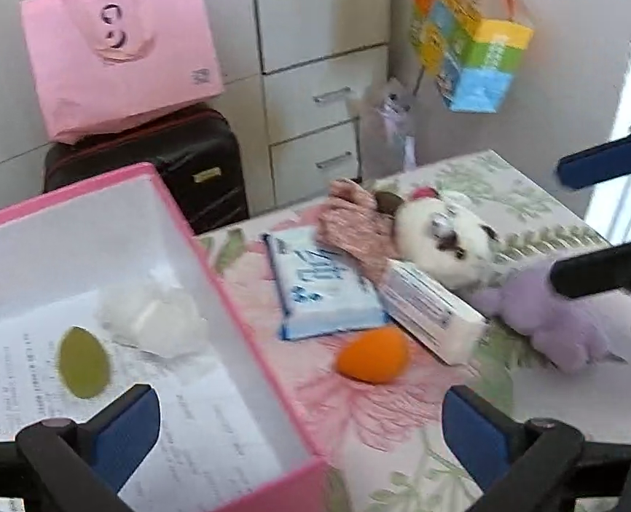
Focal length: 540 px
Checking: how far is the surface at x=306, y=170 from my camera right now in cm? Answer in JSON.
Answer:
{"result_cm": 138.1}
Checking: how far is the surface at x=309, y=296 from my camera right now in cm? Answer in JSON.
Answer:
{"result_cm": 42.8}
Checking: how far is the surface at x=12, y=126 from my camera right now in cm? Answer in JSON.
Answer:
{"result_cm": 90.9}
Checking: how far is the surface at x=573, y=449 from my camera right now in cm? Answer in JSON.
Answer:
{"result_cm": 8.7}
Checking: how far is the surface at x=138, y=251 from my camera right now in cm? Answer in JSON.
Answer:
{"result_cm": 45.8}
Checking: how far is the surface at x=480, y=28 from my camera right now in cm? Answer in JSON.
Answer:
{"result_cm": 81.0}
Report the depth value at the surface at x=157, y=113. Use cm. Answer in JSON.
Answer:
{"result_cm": 90.2}
